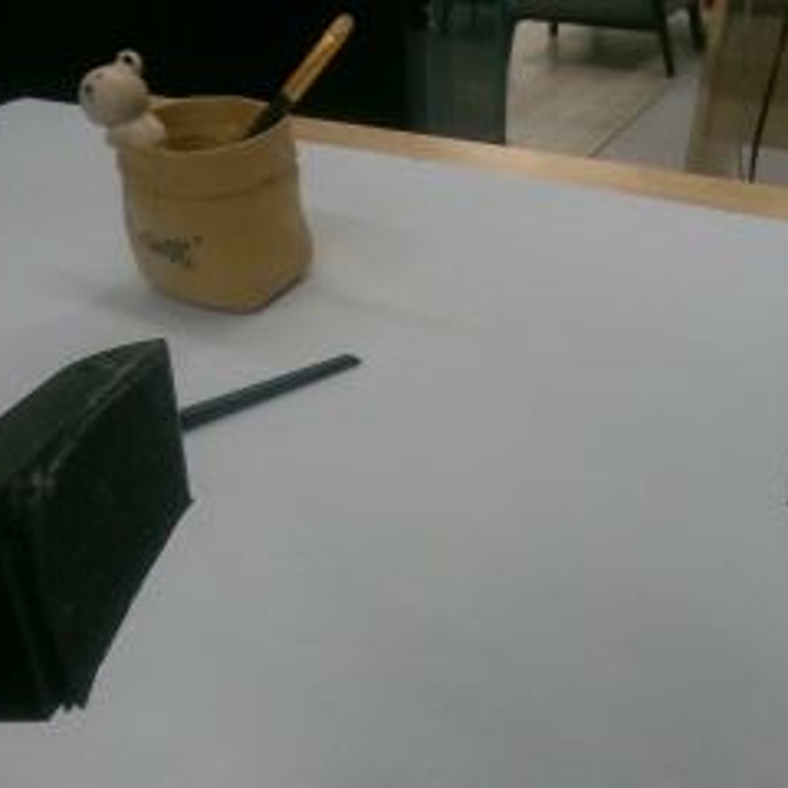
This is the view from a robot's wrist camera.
1. is the tan sack-shaped pen holder thinner than 2 inches across
no
2. Distance of the tan sack-shaped pen holder from the lens in inches?
11.5
